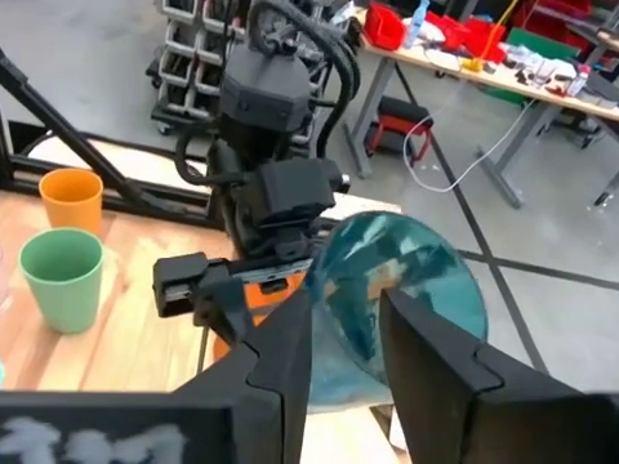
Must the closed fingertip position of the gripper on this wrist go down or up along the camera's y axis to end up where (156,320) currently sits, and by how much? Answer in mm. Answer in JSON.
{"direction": "down", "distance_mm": 104}

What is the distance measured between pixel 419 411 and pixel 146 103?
279.1 cm

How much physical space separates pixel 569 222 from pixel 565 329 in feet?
3.867

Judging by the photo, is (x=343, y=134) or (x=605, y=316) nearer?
(x=605, y=316)

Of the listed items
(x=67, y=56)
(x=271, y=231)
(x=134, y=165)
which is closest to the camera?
(x=271, y=231)

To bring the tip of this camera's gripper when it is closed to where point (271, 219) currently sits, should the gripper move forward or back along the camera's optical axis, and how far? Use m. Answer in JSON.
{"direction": "forward", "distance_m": 0.162}

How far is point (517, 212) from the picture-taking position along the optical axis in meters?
2.921

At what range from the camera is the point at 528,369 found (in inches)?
2.53

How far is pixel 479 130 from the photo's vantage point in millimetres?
3818

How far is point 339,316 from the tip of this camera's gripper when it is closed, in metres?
0.062

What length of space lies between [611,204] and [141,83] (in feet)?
12.279

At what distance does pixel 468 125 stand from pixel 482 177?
892 mm

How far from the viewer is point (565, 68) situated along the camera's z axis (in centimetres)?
267.8

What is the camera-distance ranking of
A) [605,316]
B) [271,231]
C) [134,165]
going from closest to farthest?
[271,231] < [134,165] < [605,316]

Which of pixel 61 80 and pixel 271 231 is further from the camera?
pixel 61 80

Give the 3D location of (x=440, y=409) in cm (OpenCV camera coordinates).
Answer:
(2.2, 3.0, 6.9)

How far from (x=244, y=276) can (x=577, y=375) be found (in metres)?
2.188

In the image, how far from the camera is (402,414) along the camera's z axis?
0.289 feet

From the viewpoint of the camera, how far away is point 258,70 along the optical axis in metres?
0.281

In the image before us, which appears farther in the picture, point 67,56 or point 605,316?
point 67,56

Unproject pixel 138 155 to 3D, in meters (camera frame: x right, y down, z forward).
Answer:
(-0.338, -0.152, 0.819)

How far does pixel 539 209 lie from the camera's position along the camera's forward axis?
302.6 centimetres

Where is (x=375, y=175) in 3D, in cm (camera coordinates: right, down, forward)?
(43.6, -36.9, 275.5)

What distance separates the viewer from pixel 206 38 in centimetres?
207.9

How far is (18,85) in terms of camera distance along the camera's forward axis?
1.818 ft

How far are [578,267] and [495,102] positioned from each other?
99.37 inches

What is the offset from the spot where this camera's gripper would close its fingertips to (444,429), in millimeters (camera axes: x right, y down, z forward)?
(13, 13, -41)
